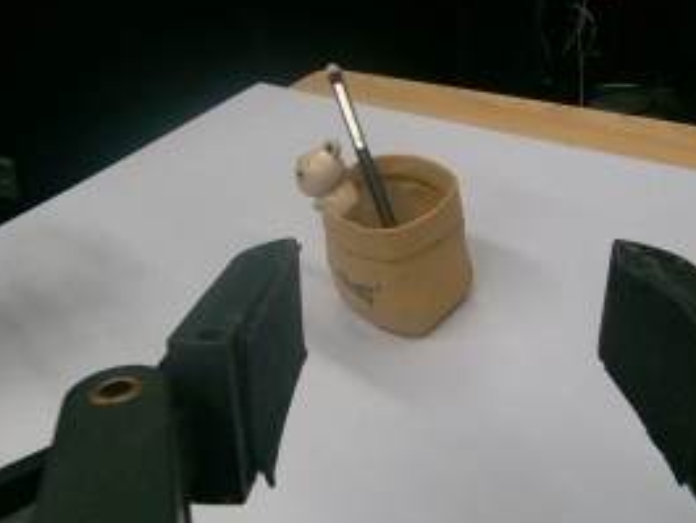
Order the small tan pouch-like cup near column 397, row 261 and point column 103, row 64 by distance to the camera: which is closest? the small tan pouch-like cup near column 397, row 261
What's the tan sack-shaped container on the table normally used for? It's normally used to hold small items such as pens or brushes.
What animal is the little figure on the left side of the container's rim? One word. Bear
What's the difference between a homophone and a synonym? Homophones sound the same but differ in meaning, while synonyms are different words with similar meanings.
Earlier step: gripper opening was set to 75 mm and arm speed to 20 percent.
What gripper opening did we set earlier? 75 mm
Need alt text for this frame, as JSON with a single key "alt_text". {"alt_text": "Open gripper jaws facing a tan sack-shaped holder with a bear figure on its rim and a thin stick-like item inside, on a white surface."}
